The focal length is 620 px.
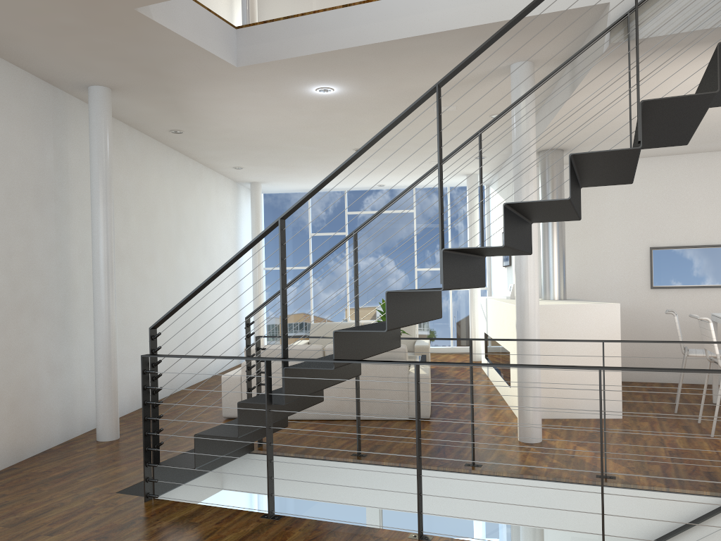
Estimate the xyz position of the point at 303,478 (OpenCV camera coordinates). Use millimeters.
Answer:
(-348, 1163, 3787)

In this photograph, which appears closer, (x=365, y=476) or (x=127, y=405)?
(x=365, y=476)

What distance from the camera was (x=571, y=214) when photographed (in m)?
2.87

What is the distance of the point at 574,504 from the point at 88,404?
3364 mm

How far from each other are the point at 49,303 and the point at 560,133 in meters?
3.99

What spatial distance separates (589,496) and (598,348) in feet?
5.36

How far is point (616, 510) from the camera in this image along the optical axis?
313 cm

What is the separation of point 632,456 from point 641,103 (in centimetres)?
221

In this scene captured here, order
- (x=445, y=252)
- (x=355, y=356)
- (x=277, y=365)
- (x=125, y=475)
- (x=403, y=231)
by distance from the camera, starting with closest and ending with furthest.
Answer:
(x=445, y=252)
(x=355, y=356)
(x=125, y=475)
(x=277, y=365)
(x=403, y=231)

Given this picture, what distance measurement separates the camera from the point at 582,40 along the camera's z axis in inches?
142

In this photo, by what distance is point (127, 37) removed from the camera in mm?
3417

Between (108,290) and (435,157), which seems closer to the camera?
(108,290)

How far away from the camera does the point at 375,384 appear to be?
4.68 m

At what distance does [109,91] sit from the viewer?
427 cm

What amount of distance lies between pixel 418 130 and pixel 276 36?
2.12m

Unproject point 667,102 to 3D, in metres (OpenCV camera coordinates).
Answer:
(1.11, -0.67, 2.25)

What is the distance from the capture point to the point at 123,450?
398cm

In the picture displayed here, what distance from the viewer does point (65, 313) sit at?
4.28m

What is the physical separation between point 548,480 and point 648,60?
2.31 m

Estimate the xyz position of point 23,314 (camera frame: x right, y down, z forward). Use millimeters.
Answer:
(-2067, 170, 3829)

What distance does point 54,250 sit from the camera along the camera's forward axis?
164 inches

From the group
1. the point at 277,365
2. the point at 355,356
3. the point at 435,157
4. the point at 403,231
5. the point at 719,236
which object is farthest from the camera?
the point at 403,231

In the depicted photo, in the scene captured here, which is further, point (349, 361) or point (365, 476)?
point (365, 476)
